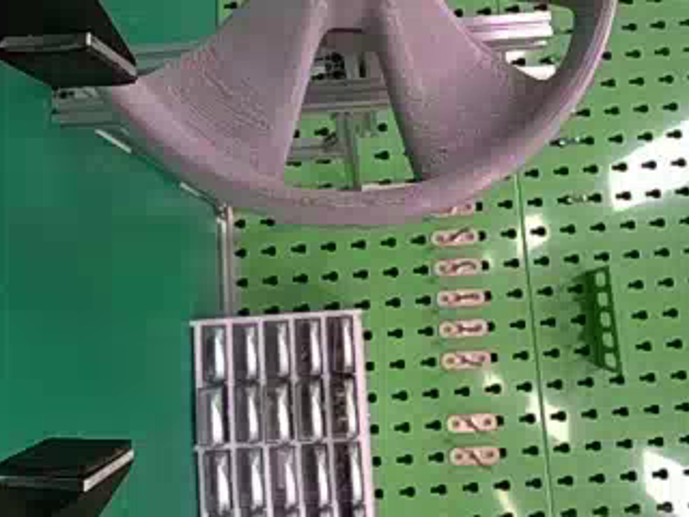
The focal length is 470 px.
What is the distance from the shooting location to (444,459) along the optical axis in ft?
2.38

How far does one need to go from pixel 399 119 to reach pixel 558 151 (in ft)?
2.05

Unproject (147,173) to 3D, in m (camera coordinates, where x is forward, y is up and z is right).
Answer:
(0.546, 0.098, -0.227)

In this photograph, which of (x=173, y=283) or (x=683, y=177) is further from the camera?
(x=683, y=177)

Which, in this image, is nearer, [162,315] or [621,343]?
[162,315]

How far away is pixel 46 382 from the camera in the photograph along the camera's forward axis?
0.36 metres

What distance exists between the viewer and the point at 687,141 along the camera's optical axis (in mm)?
757

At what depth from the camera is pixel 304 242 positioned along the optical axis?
2.568 ft

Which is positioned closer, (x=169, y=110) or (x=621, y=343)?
(x=169, y=110)

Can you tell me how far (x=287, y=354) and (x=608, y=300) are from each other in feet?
1.58

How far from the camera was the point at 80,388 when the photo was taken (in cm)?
39.6

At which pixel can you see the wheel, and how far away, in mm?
(356,203), 221 mm

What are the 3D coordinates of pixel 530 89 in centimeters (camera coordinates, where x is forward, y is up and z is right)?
(25.3, 9.3, 10.3)

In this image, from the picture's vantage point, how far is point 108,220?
458 millimetres

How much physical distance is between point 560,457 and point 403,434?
0.25 m

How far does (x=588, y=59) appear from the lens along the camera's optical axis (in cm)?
23.1

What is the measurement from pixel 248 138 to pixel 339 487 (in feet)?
1.61

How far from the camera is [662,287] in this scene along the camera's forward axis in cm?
73.2
